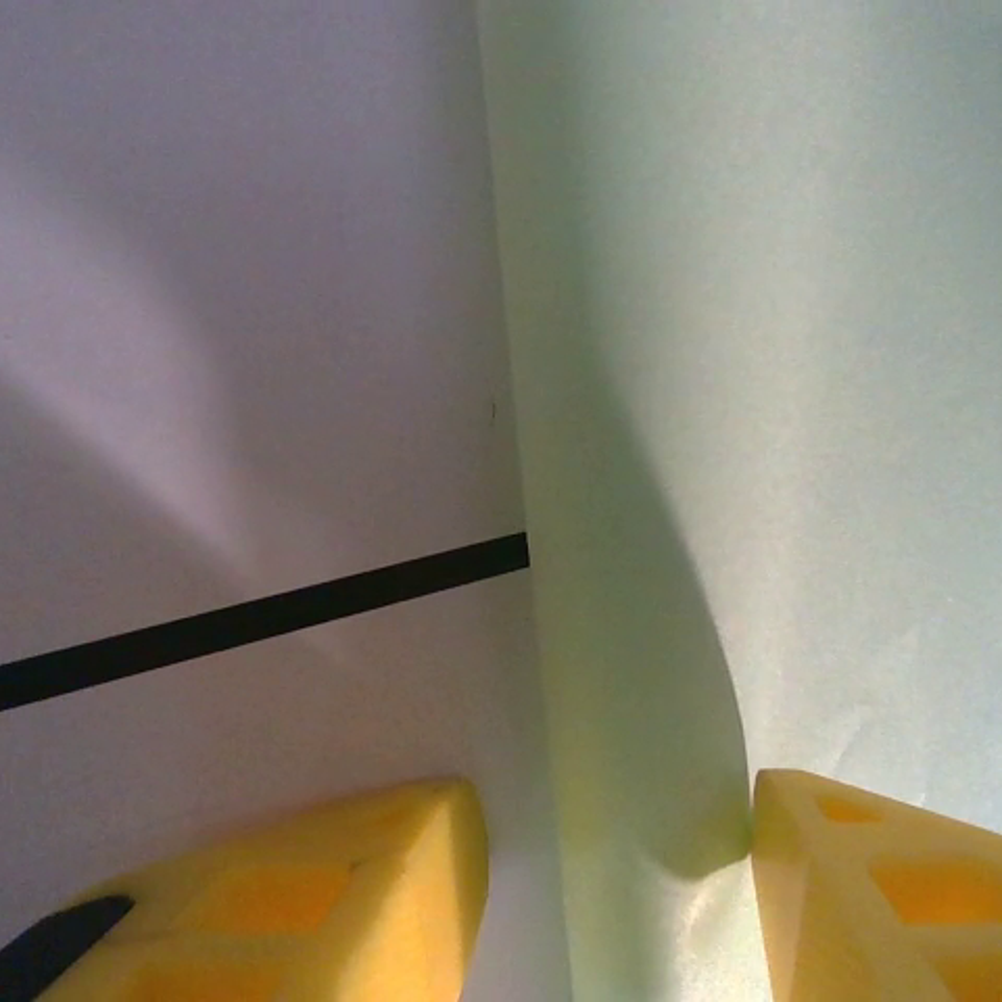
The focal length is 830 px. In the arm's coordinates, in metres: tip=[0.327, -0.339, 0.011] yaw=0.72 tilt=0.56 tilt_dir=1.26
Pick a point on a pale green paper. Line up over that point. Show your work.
Pale green paper: pixel (794, 220)
Spot straight below the gripper: (590, 791)
Offset right in the picture: about 0.027 m
Offset up in the picture: about 0.066 m
Picture right, in the arm's axes = (cos(yaw), sin(yaw)) = (cos(0.72), sin(0.72)) = (0.752, 0.659)
Picture up, in the arm's axes = (-sin(yaw), cos(yaw)) = (-0.659, 0.752)
Move = offset right * picture right + offset up * picture up = 0.027 * (0.752, 0.659) + 0.066 * (-0.659, 0.752) = (-0.023, 0.067) m
New position = tip + move = (0.327, -0.339) + (-0.023, 0.067) = (0.304, -0.272) m
Length of the move = sqrt((-0.023)^2 + 0.067^2) = 0.071 m
Lined up already (within 0.02 m)? 0.071 >= 0.02, so no
